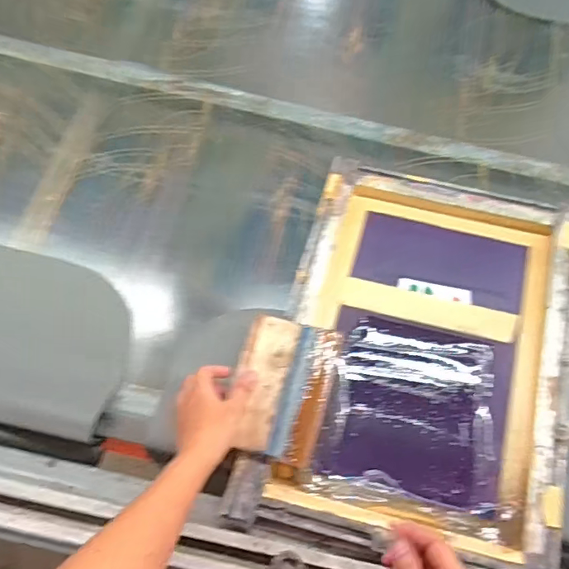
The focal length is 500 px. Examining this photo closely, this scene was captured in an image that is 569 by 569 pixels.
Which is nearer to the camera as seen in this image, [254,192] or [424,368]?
[424,368]

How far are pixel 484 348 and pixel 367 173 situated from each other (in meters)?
0.326

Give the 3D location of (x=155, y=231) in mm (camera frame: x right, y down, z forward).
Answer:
(-195, -79, 786)

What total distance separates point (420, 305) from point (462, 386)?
0.133 metres

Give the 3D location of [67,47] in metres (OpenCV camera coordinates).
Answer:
(-0.371, -0.405, 0.922)

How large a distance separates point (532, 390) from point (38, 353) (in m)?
0.679

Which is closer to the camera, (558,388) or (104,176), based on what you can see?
(558,388)

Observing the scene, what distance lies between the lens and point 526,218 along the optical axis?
757 mm

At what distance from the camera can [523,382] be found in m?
0.654

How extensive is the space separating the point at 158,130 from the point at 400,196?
0.410 m

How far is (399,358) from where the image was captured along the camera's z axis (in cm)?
69.4

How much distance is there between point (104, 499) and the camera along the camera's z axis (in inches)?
24.41

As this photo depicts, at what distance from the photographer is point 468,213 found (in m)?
0.746

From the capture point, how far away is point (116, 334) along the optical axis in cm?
73.5

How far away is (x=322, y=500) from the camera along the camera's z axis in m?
0.597

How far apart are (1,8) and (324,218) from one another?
701mm

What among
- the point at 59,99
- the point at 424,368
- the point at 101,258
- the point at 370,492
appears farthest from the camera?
the point at 59,99

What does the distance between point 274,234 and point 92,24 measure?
0.498 metres

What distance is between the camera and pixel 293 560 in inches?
21.96

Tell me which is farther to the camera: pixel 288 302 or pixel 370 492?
pixel 288 302

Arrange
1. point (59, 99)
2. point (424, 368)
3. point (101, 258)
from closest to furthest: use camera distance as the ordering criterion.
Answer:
point (424, 368) < point (101, 258) < point (59, 99)

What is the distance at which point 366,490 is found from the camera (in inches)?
24.12

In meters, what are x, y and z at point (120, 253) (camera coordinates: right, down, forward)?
(-0.241, -0.045, 0.766)
